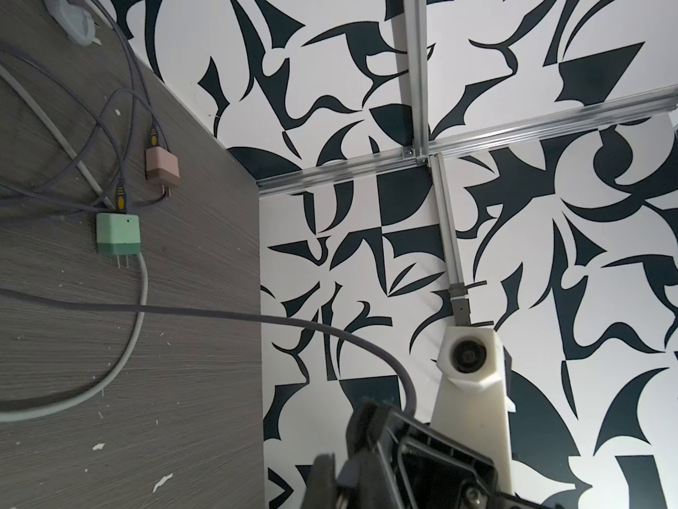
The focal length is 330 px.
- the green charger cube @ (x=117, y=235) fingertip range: 40.3 centimeters
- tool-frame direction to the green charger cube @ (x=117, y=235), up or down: down
